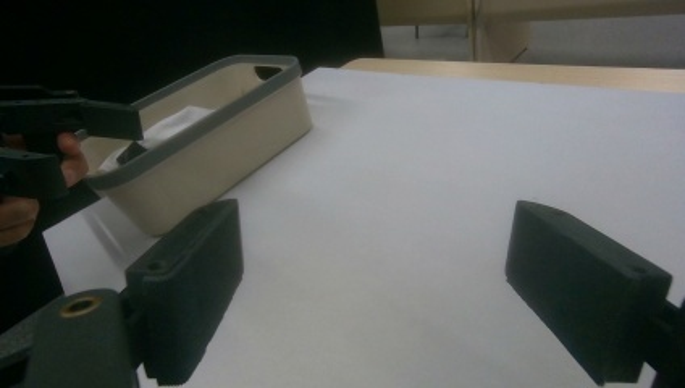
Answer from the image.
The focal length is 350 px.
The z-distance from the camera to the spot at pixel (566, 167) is 29.4 cm.
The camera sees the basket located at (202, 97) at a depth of 53.0 cm.
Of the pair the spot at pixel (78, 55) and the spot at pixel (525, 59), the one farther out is the spot at pixel (525, 59).
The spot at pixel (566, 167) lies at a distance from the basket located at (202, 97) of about 48.0 cm.
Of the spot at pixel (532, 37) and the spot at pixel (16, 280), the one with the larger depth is the spot at pixel (532, 37).
